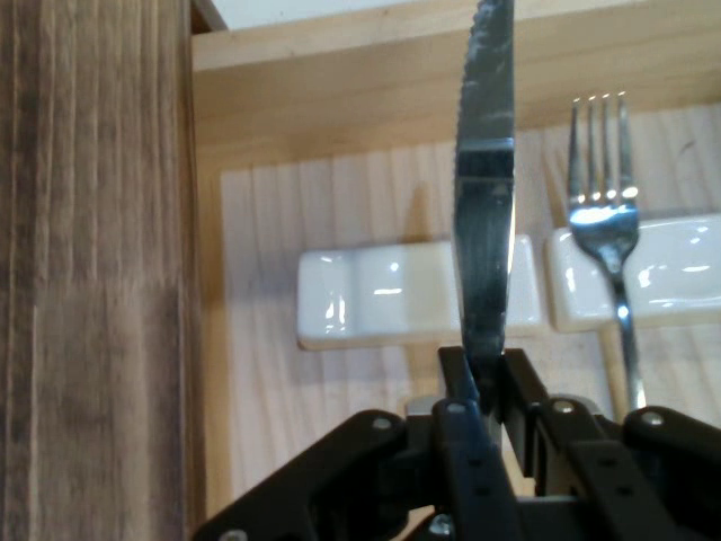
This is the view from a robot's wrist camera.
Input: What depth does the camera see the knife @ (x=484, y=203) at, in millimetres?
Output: Roughly 151 mm from the viewpoint.
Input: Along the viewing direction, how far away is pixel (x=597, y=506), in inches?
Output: Somewhere near 3.9 in.
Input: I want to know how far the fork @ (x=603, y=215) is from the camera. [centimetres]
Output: 28.3 cm from the camera.
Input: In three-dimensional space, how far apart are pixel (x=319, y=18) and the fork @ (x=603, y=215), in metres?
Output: Somewhere around 0.138 m.
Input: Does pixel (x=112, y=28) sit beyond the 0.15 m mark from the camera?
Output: yes
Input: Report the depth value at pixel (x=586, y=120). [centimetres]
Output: Maybe 29.9 cm.
